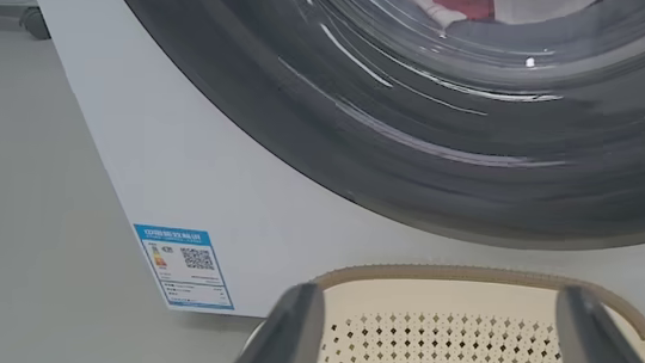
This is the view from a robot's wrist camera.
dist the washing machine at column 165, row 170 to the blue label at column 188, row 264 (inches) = 4.1
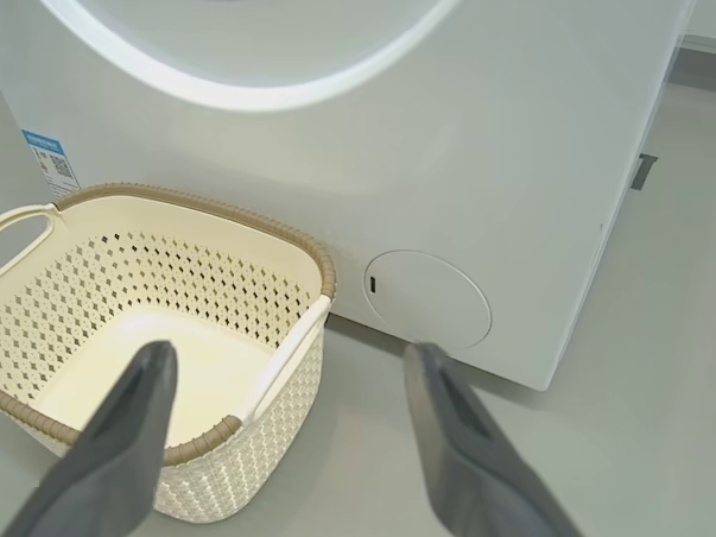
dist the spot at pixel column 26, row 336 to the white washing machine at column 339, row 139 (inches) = 12.4
